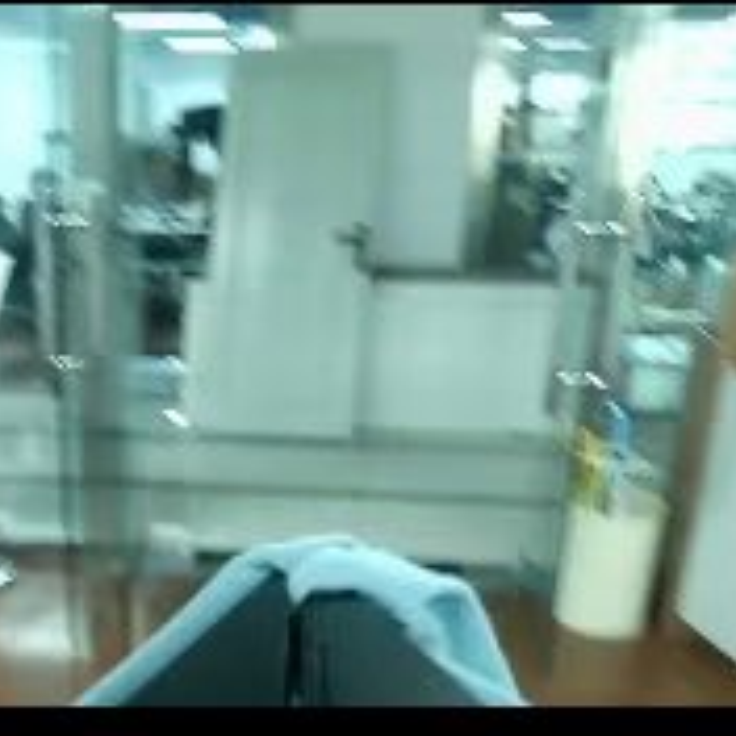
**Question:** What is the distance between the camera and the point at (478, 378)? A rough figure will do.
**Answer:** Looks like 1.5 meters.

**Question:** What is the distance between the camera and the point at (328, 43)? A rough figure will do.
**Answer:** Looks like 1.4 meters.

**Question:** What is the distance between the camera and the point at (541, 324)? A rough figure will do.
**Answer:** Looks like 1.5 meters.

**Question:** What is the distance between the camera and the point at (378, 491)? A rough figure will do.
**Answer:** Looks like 1.6 meters.

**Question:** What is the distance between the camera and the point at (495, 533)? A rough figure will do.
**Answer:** Looks like 1.6 meters.

